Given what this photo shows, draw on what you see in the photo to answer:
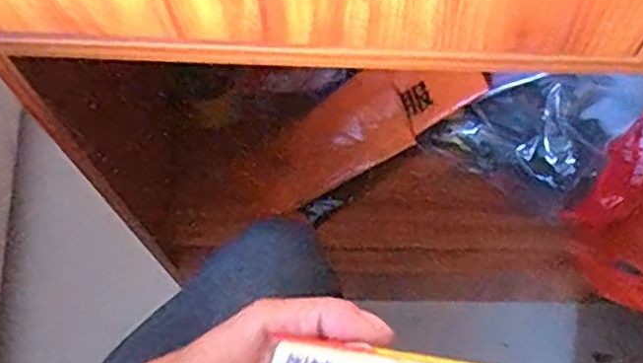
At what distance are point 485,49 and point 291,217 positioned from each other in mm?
495

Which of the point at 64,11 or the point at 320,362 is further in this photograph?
the point at 64,11

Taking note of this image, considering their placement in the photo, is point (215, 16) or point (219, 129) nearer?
point (215, 16)

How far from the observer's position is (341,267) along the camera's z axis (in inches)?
36.22

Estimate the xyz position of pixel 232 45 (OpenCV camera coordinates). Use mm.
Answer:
(-57, -87, 440)

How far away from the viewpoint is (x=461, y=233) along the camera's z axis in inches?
35.86

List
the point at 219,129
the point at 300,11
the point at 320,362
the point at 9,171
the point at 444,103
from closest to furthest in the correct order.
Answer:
the point at 320,362 → the point at 300,11 → the point at 444,103 → the point at 219,129 → the point at 9,171

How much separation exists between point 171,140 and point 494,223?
1.468 feet

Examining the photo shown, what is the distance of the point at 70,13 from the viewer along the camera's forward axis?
422 millimetres

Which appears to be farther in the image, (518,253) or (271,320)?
(518,253)

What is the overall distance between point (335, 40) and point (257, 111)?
51.0 cm

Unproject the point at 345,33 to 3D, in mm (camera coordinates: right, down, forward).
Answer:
(15, -94, 427)

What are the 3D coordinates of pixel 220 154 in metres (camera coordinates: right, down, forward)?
(-0.141, -0.038, 0.955)

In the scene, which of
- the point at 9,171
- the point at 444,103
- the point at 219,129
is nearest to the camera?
the point at 444,103

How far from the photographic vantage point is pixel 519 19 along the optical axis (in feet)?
1.322

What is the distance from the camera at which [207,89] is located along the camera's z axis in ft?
2.889

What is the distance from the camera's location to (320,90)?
3.084 ft

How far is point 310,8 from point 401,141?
1.547ft

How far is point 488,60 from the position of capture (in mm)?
438

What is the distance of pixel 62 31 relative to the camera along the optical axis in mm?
436

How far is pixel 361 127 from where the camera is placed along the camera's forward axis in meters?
0.873

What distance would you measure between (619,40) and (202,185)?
2.158 feet

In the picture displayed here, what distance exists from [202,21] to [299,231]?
1.664 ft
